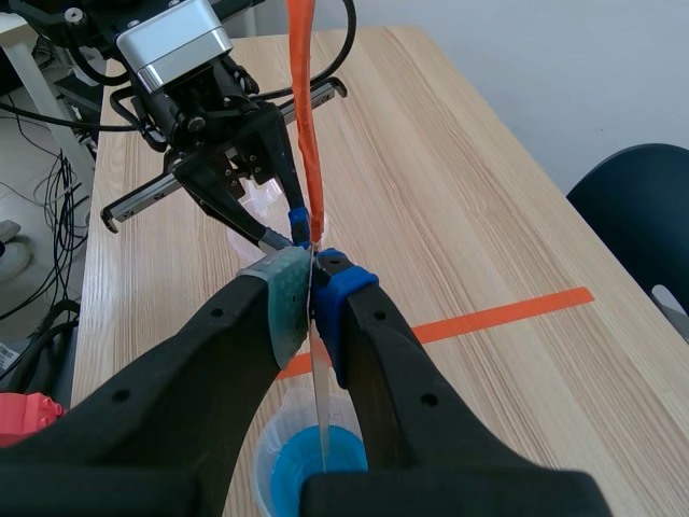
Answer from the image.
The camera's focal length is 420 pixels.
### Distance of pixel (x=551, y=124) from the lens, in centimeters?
103.0 cm

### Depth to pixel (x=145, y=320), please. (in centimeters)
43.4 cm

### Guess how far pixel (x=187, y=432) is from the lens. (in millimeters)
72 mm

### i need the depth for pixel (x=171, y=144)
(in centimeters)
23.8 cm

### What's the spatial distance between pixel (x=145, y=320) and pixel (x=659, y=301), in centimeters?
60.6 cm

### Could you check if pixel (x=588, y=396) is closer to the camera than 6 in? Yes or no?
No

